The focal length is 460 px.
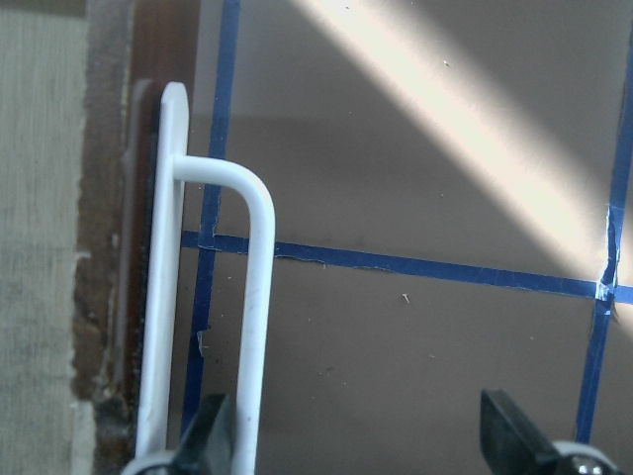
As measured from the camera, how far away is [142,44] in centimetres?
11.0

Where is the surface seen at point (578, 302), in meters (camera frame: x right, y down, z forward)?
(0.153, 0.037, 0.270)

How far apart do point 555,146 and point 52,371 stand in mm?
275

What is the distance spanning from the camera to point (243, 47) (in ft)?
0.884

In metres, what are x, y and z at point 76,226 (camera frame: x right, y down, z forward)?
(-0.054, -0.003, 0.102)

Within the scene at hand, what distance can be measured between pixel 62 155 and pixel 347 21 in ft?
0.585

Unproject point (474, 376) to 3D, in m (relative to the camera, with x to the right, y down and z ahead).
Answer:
(0.093, 0.082, 0.274)

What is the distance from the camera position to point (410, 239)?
0.271 meters

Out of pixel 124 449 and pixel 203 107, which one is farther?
pixel 203 107

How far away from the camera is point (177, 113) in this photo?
13.0cm

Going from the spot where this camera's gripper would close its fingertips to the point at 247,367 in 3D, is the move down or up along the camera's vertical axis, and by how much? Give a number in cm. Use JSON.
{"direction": "up", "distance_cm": 1.9}

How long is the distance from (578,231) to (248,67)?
0.215m

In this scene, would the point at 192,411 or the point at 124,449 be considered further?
the point at 192,411

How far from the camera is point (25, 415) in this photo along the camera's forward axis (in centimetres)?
16.9

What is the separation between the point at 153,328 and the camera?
0.125 metres

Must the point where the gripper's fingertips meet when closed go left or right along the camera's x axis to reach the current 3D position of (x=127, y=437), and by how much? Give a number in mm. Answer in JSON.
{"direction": "left", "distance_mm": 64}

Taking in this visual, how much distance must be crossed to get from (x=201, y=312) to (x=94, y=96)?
19.3 cm

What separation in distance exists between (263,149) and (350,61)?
7.2 cm

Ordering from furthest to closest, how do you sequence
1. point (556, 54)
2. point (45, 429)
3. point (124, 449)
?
point (556, 54) > point (45, 429) > point (124, 449)

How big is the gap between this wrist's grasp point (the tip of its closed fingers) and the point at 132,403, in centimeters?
7.4

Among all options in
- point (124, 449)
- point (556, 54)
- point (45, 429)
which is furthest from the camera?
point (556, 54)

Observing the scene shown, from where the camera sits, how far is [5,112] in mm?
161

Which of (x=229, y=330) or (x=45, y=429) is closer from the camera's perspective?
(x=45, y=429)

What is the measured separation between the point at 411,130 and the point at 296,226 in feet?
0.289

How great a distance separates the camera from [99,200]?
0.333 feet

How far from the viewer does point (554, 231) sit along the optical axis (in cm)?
26.8

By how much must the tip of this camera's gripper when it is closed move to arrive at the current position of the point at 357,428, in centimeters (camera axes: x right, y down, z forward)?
(1.2, 5.7, 11.7)
